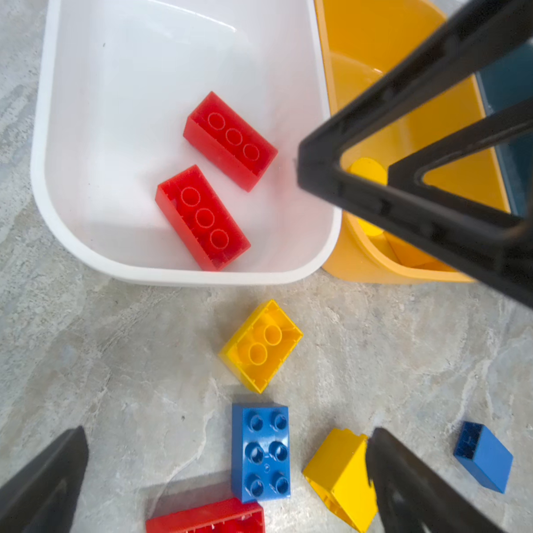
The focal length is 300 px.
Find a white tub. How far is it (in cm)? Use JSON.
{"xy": [136, 58], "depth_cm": 23.1}
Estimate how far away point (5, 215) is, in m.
0.181
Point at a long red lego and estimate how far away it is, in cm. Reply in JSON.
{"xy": [216, 513], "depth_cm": 16.8}
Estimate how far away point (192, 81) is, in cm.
24.2
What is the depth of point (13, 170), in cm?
18.8
